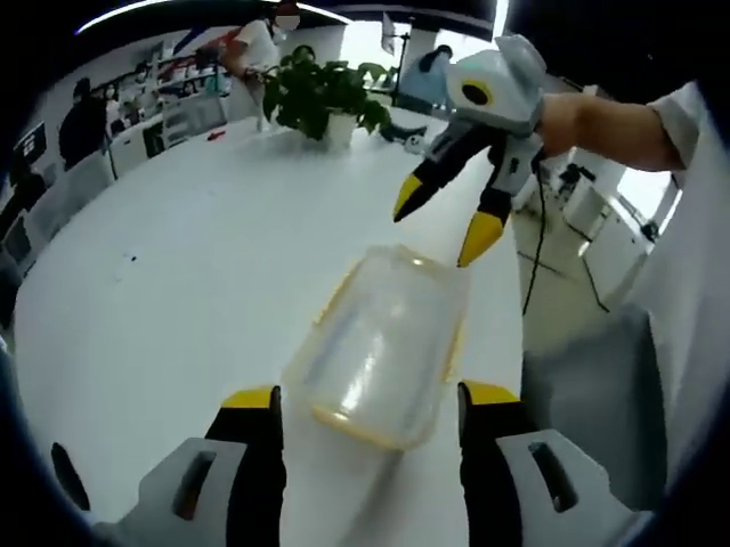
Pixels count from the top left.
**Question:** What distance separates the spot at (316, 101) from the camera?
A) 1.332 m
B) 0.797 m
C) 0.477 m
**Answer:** C)

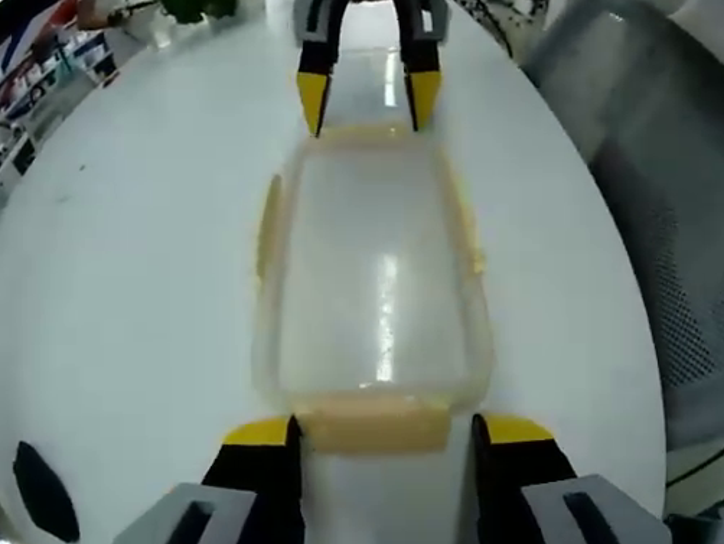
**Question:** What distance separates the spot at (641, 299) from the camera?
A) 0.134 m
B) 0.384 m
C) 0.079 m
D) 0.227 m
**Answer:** A)

